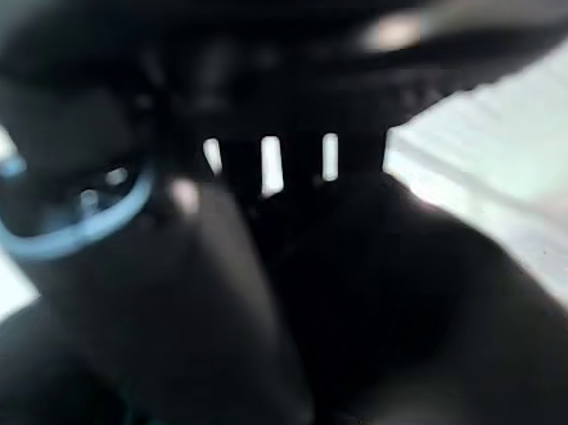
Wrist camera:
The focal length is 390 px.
> Which is farther out, the surface at x=496, y=78 or the surface at x=377, y=168?
The surface at x=377, y=168
> Distance of the surface at x=35, y=420 from the lens?
Approximately 0.08 m
> Can you tell how far the surface at x=233, y=252 is from the camera?
Approximately 0.07 m
> Estimate depth: the surface at x=479, y=375.
Approximately 0.07 m
> Please report the distance between the lens and the surface at x=368, y=45.
Approximately 0.06 m
> how far apart the surface at x=35, y=420 and the surface at x=368, y=45
Approximately 0.09 m
> Say whether the surface at x=506, y=265 is located less than 0.1 m from the camera that shot this. (yes/no)
Yes
> Any idea how far the surface at x=496, y=78 is from the surface at x=479, y=375?
Approximately 0.06 m
